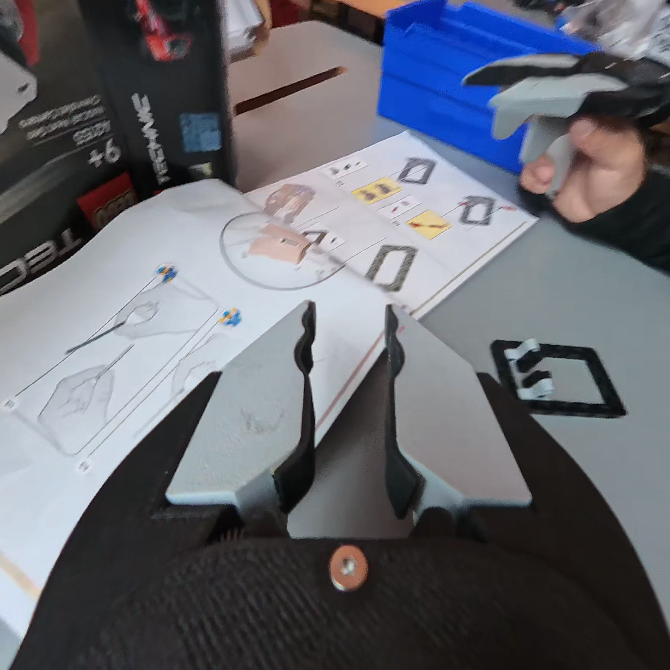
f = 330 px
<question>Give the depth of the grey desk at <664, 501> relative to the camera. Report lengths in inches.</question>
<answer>approximately 7.7 inches</answer>
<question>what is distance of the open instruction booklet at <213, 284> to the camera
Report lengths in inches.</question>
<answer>approximately 8.1 inches</answer>
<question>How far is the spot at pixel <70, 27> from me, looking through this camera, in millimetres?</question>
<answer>approximately 173 millimetres</answer>
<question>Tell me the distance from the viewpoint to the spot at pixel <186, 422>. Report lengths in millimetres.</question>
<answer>approximately 80 millimetres</answer>
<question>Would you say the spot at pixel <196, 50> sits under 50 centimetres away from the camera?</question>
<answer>yes</answer>
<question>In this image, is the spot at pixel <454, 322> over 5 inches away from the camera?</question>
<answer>yes</answer>
